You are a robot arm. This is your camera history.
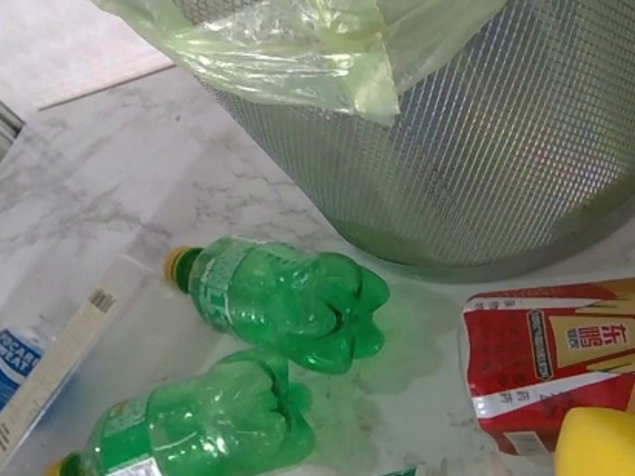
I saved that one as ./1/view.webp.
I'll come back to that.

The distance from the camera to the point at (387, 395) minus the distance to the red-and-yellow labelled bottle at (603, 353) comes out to 9 cm.
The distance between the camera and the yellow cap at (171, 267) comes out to 40 cm.
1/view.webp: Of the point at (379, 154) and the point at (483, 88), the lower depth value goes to the point at (483, 88).
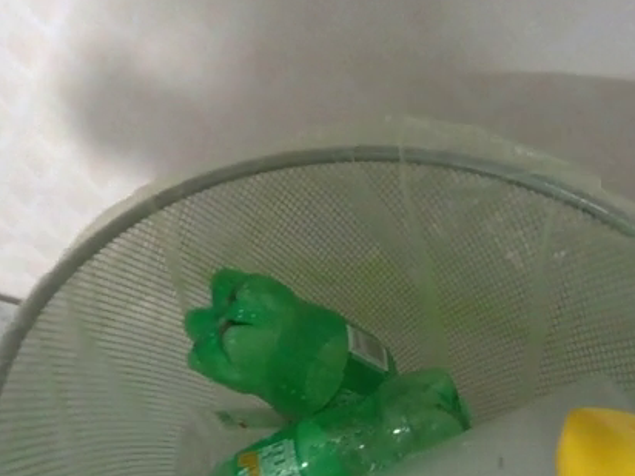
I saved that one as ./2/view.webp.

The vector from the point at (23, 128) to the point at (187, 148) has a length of 15 cm.
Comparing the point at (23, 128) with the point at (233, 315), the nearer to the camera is the point at (233, 315).
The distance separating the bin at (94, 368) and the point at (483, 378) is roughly 21 cm.
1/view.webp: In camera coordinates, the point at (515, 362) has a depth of 24 cm.
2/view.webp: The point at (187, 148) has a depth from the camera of 43 cm.
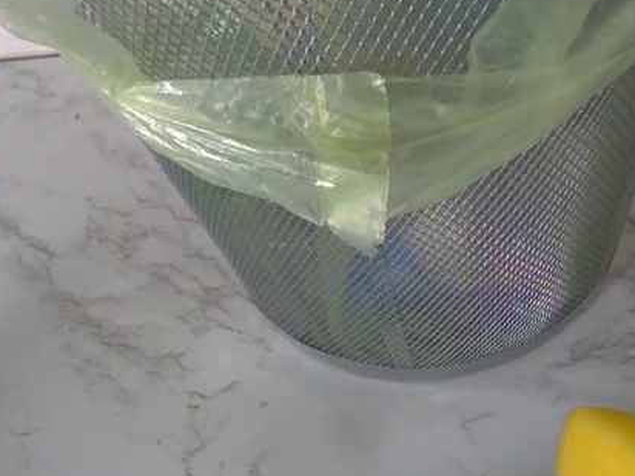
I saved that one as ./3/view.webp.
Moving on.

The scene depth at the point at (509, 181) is 18 cm.
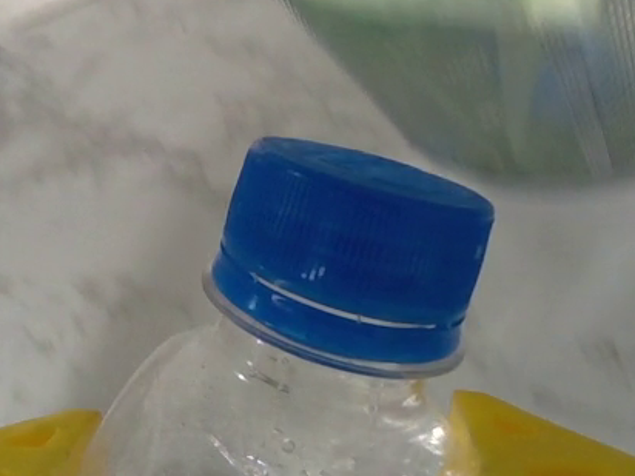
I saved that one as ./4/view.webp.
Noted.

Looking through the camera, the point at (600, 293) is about 28 cm away.
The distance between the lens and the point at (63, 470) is 7 cm.
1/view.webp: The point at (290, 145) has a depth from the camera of 27 cm.
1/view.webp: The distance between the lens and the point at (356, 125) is 24 cm.
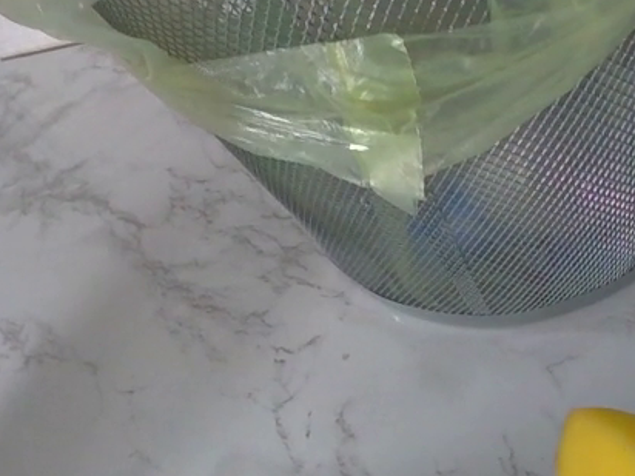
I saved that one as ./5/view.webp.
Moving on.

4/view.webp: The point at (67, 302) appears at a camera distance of 45 cm.
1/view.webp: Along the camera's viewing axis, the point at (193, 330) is 41 cm out.
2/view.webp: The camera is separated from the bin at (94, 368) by 26 cm.
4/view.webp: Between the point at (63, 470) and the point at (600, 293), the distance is 25 cm.
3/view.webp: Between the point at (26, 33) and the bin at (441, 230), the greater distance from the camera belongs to the bin at (441, 230).
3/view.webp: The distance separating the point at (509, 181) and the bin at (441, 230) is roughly 3 cm.
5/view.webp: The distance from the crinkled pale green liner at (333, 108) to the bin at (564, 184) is 9 cm.
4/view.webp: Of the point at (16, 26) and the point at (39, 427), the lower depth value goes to the point at (39, 427).
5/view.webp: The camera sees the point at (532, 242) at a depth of 23 cm.
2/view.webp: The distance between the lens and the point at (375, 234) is 33 cm.
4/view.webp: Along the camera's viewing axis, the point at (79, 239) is 48 cm out.
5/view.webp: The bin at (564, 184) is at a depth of 21 cm.
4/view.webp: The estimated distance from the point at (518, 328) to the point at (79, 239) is 34 cm.
